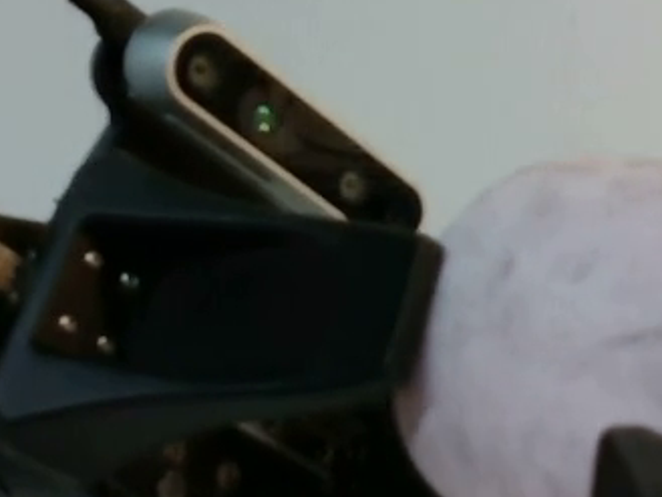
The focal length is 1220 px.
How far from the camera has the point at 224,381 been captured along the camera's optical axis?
7.05 inches

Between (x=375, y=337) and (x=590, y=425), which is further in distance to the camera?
(x=375, y=337)

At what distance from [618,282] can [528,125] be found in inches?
20.86

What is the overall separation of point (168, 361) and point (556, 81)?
1.615 ft

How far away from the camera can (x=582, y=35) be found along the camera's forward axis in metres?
0.648

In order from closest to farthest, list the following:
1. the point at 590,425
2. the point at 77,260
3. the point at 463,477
the point at 590,425 → the point at 463,477 → the point at 77,260

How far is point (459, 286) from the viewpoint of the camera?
0.157 meters

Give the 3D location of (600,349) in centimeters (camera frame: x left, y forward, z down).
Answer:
(-2.8, 12.9, 1.0)

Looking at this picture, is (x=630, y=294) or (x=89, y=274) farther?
(x=89, y=274)

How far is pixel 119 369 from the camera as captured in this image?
0.193 m

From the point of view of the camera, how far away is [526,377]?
0.456 ft

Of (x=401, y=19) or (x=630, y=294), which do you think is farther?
(x=401, y=19)

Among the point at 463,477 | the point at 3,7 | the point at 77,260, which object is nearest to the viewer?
the point at 463,477

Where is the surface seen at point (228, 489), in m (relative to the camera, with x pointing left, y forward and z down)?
(0.020, 0.236, 0.046)

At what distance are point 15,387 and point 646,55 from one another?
0.520m

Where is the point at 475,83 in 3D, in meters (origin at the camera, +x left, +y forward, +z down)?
(-0.076, 0.643, -0.087)

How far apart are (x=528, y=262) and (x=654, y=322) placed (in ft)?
0.078

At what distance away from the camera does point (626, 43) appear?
653 millimetres

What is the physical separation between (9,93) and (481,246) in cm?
48.3

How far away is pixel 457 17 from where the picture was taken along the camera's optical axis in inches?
25.05

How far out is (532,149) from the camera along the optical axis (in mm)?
653

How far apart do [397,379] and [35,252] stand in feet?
0.262

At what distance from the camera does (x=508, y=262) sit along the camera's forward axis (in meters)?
0.148
